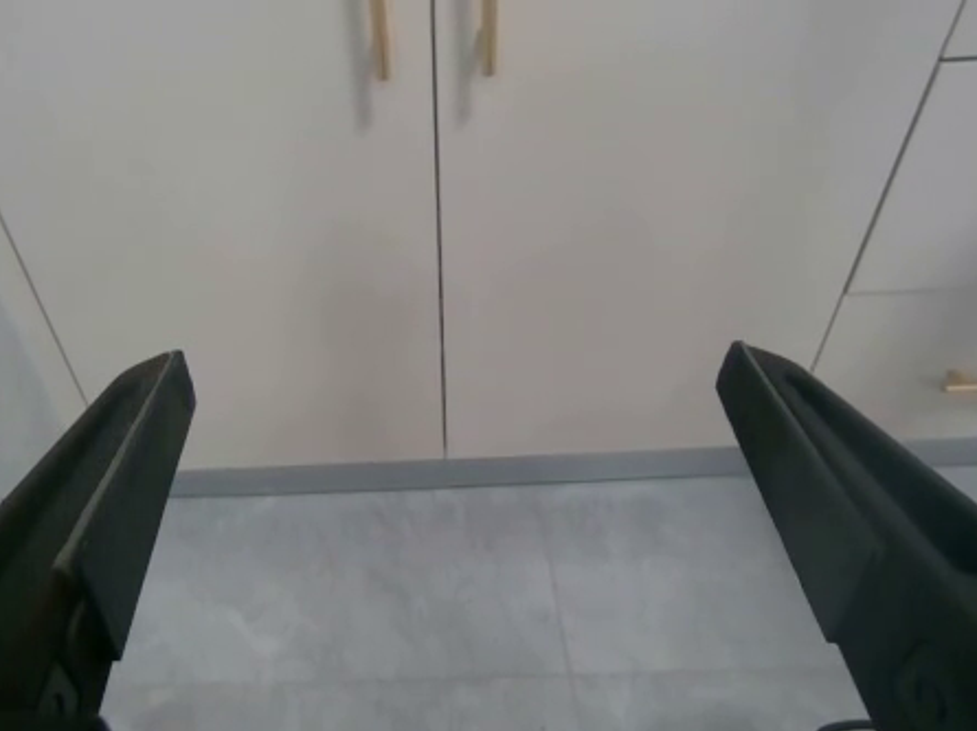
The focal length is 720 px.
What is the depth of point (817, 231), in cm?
62.4
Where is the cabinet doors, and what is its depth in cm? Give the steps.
Pixel: (255, 222)
Opposite edges: (11, 236), (434, 221)
Size in pixels = sqrt((434 - 11)^2 + (236 - 221)^2) = 423 px
Real size ≈ 37.0 cm
Distance = focal length * real size / size in pixels = 720 * 37.0 / 423 = 63.0 cm
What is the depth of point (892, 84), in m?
0.539
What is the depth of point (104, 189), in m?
0.595
